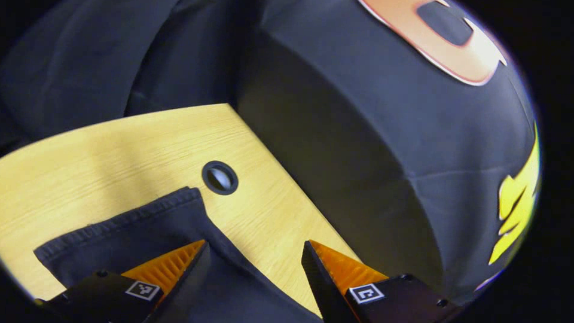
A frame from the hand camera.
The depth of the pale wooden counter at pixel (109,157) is 0.14m.
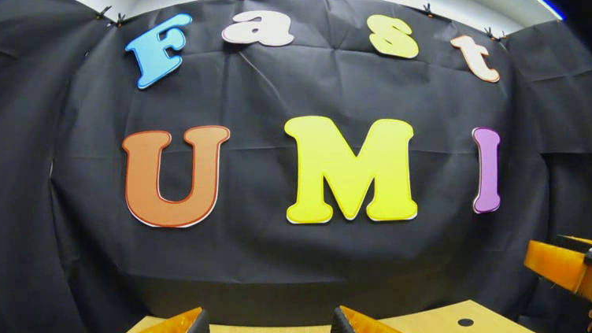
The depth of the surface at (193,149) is 0.64m.
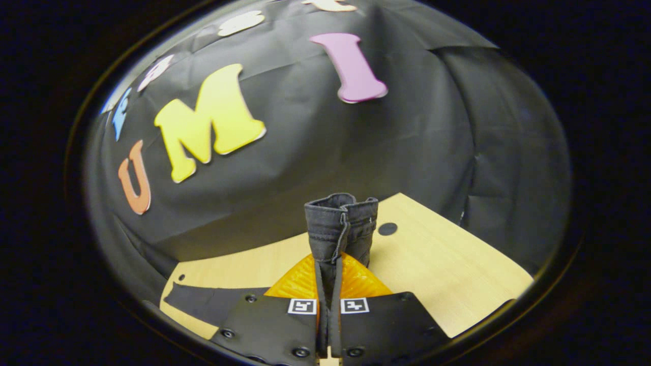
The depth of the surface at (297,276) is 0.10m.
